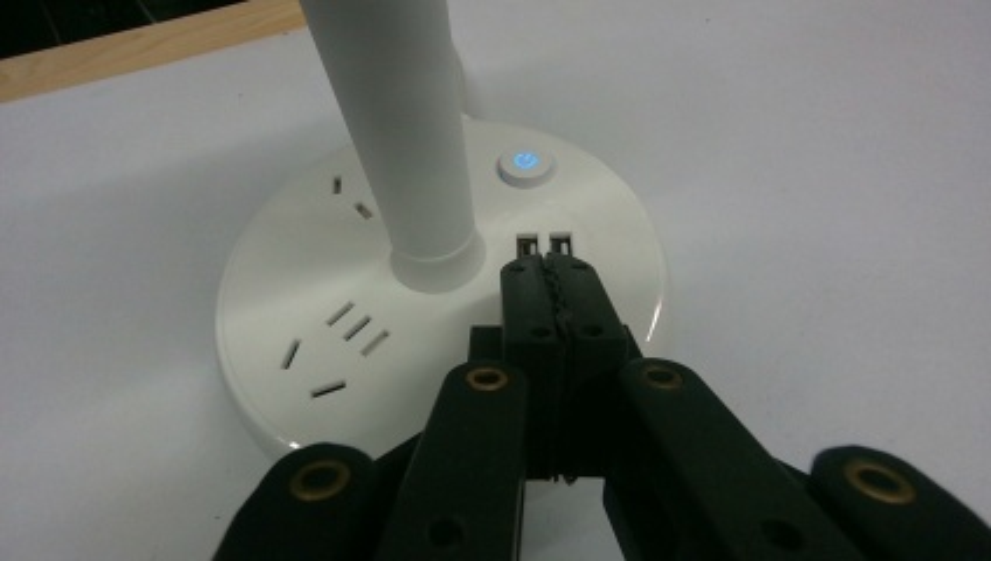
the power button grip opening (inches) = 0.6
